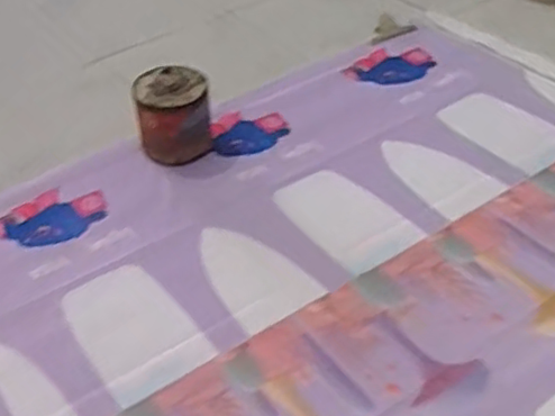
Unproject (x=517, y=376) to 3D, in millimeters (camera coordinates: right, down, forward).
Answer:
(334, 237, 1010)

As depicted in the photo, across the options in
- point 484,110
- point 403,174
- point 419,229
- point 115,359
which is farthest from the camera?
point 484,110

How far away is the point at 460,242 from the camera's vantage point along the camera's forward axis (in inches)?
47.48

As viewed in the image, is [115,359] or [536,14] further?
[536,14]

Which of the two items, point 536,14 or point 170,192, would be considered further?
point 536,14

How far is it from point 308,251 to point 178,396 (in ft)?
1.186

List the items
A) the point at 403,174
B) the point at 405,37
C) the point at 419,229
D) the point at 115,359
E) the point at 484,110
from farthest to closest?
the point at 405,37, the point at 484,110, the point at 403,174, the point at 419,229, the point at 115,359

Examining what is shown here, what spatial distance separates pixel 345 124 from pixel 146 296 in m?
0.604

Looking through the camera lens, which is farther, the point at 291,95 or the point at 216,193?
the point at 291,95

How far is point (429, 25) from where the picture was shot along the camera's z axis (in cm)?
178.2

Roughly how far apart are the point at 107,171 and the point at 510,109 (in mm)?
856

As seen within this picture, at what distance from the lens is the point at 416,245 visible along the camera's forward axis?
3.944 ft

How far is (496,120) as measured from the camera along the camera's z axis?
1491 millimetres

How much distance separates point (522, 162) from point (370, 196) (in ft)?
1.080

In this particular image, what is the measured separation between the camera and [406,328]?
3.488ft

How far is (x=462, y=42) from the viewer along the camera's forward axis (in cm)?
171.5

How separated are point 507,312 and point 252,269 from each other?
40.3 cm

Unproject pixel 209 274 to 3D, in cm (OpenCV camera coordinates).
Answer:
(-11.6, 11.3, 115.6)

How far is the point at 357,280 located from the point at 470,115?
55.8cm

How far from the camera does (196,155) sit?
1390 mm

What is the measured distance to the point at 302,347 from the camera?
104.3 cm

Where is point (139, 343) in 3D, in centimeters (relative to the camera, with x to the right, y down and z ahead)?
(-21.2, 20.7, 103.6)

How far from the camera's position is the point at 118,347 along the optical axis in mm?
1027
